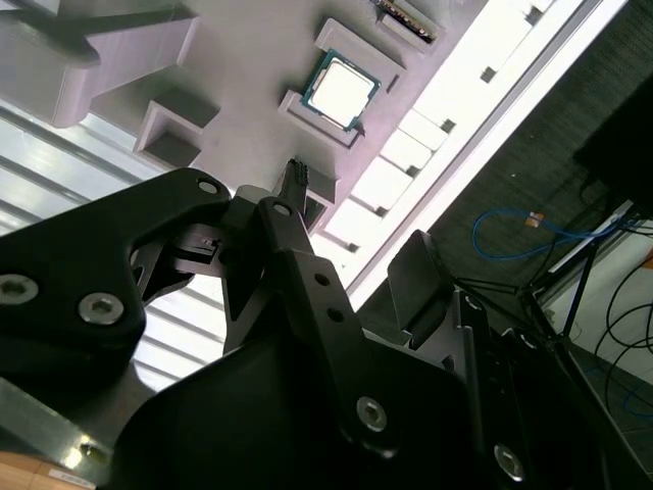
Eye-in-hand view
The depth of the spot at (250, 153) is 29 cm.
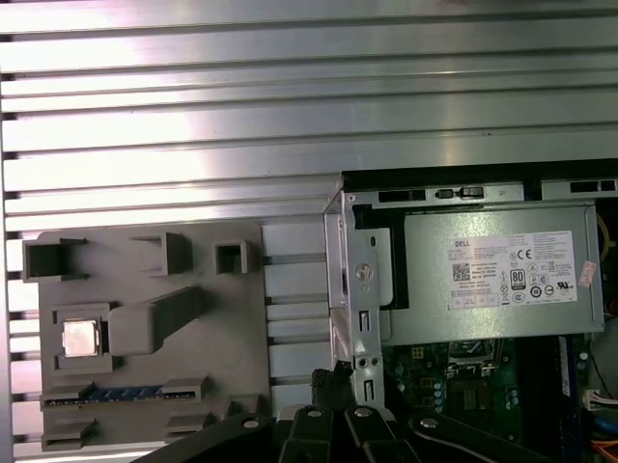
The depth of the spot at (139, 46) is 39 cm.
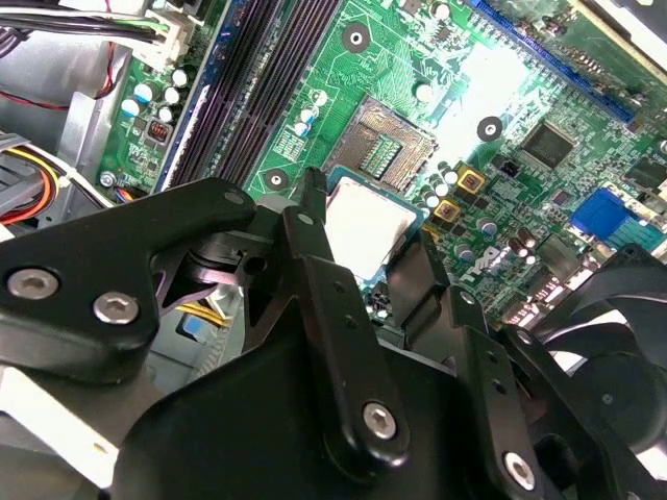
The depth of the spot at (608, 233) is 19 cm.
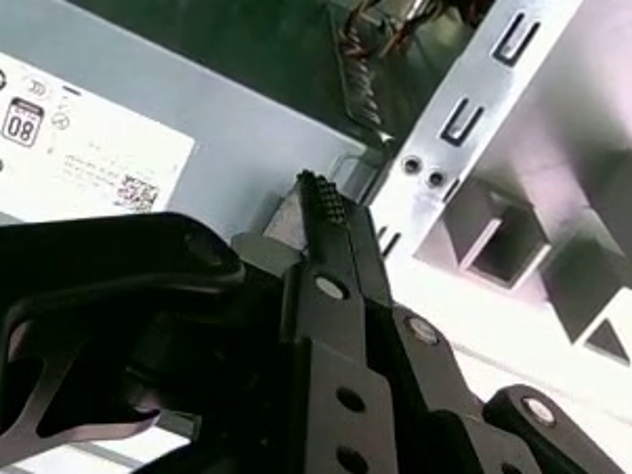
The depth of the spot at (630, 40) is 36 cm.
